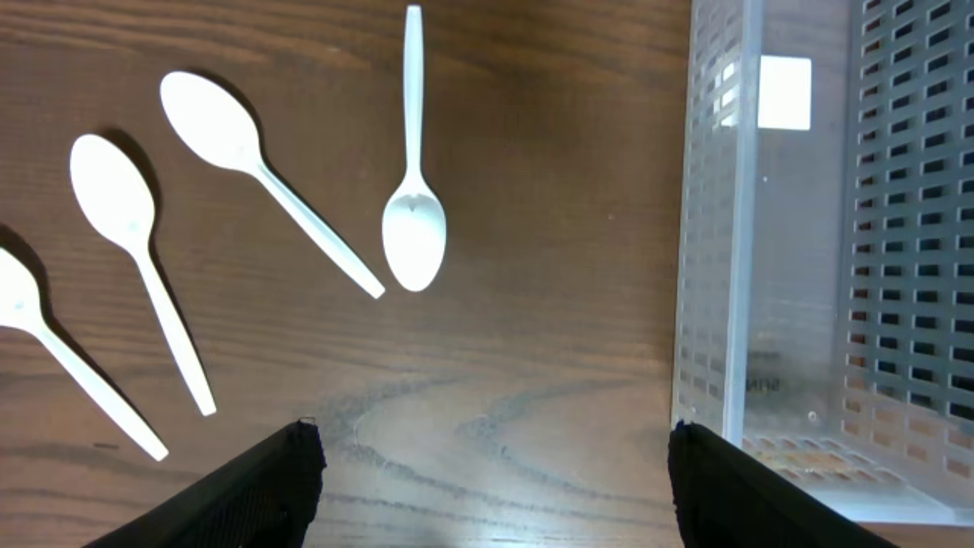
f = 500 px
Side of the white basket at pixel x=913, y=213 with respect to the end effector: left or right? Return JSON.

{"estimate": "right"}

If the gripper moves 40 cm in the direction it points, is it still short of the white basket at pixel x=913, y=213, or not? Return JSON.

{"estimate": false}

